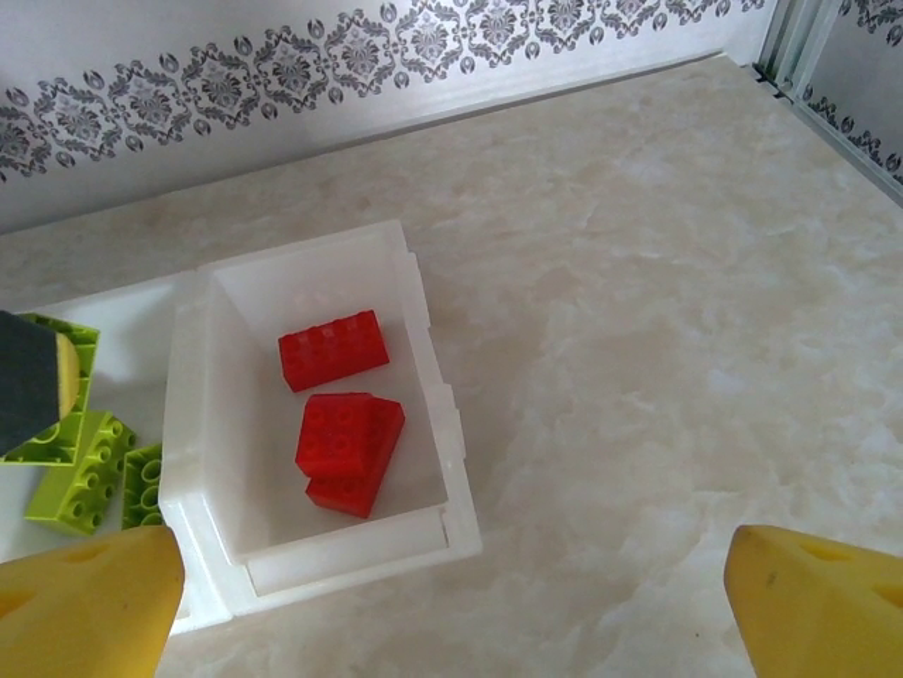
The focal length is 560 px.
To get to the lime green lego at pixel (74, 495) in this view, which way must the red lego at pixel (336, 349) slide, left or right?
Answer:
left
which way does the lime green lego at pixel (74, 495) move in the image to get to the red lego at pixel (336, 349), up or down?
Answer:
up
